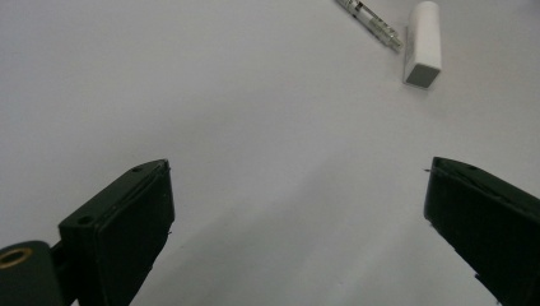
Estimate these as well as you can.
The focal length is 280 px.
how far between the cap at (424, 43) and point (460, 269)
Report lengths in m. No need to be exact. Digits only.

0.16

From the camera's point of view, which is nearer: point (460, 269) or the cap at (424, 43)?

point (460, 269)

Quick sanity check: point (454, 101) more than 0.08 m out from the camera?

Yes

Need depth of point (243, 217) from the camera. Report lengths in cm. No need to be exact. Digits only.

14

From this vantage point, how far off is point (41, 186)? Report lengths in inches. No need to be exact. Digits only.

5

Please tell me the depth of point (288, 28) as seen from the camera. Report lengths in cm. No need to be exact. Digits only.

23

